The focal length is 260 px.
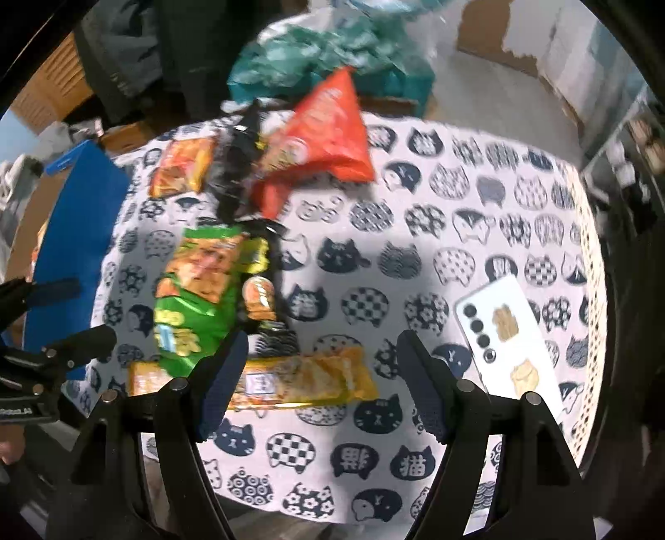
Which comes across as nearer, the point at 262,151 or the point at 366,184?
the point at 262,151

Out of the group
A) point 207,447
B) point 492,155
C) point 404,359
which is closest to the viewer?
point 404,359

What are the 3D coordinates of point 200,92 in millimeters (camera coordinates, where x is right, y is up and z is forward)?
(-213, 310, 335)

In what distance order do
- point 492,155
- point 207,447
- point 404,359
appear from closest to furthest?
point 404,359 < point 207,447 < point 492,155

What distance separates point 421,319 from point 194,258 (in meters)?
0.19

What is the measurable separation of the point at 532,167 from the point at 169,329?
376mm

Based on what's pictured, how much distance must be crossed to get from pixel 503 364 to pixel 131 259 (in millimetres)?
395

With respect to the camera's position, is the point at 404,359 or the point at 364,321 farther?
the point at 364,321

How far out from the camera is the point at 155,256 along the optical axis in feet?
0.80

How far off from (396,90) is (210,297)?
0.41 meters

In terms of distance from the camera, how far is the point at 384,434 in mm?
172

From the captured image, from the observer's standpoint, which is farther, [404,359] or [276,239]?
[276,239]

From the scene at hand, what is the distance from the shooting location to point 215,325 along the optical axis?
172 mm

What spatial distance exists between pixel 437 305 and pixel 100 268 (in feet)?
1.34

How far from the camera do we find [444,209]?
228mm

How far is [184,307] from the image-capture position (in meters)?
0.16

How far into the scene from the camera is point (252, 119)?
20.0cm

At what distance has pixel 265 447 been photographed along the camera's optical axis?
0.17 m

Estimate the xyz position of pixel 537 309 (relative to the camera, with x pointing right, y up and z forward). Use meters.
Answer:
(0.209, -0.039, 0.181)

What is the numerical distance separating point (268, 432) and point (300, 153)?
223 millimetres

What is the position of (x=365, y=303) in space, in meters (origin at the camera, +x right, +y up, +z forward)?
(0.038, -0.030, 0.217)

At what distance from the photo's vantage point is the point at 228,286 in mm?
180

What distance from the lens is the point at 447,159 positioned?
22.8cm
